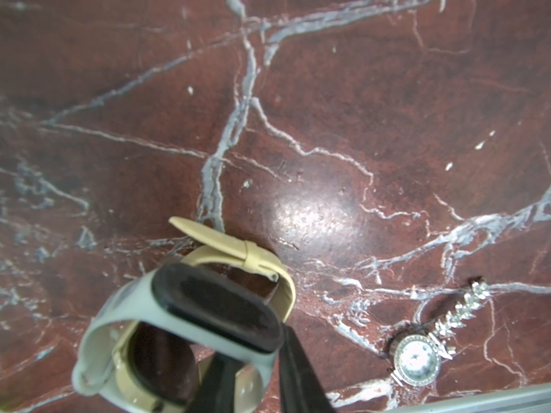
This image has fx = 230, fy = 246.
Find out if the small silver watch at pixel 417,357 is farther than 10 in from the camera No.
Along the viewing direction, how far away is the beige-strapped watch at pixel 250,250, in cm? 8.8
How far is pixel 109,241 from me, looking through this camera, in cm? 8.6
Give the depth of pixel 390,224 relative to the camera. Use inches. 4.5
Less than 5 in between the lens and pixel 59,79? Yes.
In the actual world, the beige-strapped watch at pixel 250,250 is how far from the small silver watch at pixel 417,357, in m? 0.121
